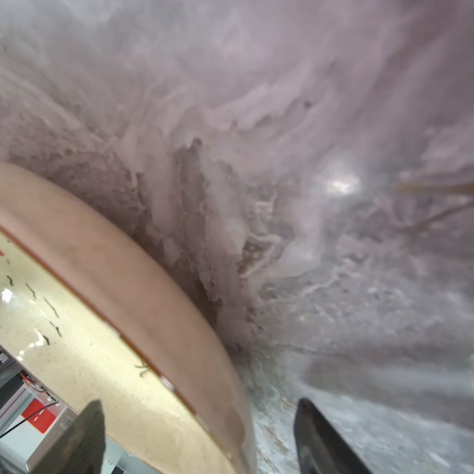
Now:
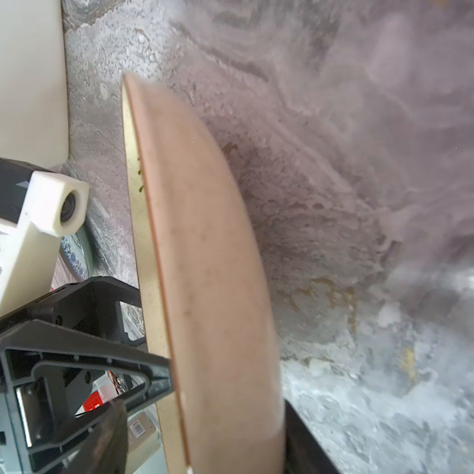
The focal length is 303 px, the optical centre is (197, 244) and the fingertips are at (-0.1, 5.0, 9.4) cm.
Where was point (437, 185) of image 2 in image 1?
[135, 96]
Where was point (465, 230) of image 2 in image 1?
[177, 143]
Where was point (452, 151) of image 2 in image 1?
[126, 50]
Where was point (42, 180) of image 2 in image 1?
out of view
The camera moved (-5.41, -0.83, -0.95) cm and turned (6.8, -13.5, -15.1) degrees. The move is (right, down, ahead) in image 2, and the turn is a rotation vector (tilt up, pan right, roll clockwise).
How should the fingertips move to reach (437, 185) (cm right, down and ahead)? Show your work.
Same point in image 1: (135, 96)
Lens distortion: small
Without the rotation = (135, 96) rotated by (-6.8, 13.5, 15.1) degrees = (241, 138)
Parallax in x = 241 - 437 = -196 px
Pixels from centre = 241 - 197 = 44 px
Depth = (focal length · move right - pixels from centre · move ahead) / parallax = (303 · (-5.41) - 44 · (-0.95)) / (-196) = (-1639.23 - (-41.8)) / (-196) = -1597.43 / (-196) = 8.2 cm
Right of the camera = (x - centre x) · depth / focal length = (437 - 197) · 8.2 / 303 = 6.5 cm
Down from the camera = (y - centre y) · depth / focal length = (185 - 244) · 8.2 / 303 = -1.6 cm
From the fingertips = (right, down, depth) - fingertips = (6.5, -1.6, 8.2) - (-0.1, 5.0, 9.4) = (6.6, -6.6, -1.2) cm
Between the fingers? no
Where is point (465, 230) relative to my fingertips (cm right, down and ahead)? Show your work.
Same point in image 1: (177, 143)
Lens distortion: small
Without the rotation = (177, 143) rotated by (-6.8, 13.5, 15.1) degrees = (270, 187)
Parallax in x = 270 - 465 = -195 px
Pixels from centre = 270 - 197 = 73 px
Depth = (focal length · move right - pixels from centre · move ahead) / parallax = (303 · (-5.41) - 73 · (-0.95)) / (-195) = (-1639.23 - (-69.35)) / (-195) = -1569.88 / (-195) = 8.1 cm
Right of the camera = (x - centre x) · depth / focal length = (465 - 197) · 8.1 / 303 = 7.2 cm
Down from the camera = (y - centre y) · depth / focal length = (230 - 244) · 8.1 / 303 = -0.4 cm
From the fingertips = (right, down, depth) - fingertips = (7.2, -0.4, 8.1) - (-0.1, 5.0, 9.4) = (7.3, -5.4, -1.3) cm
Between the fingers? no
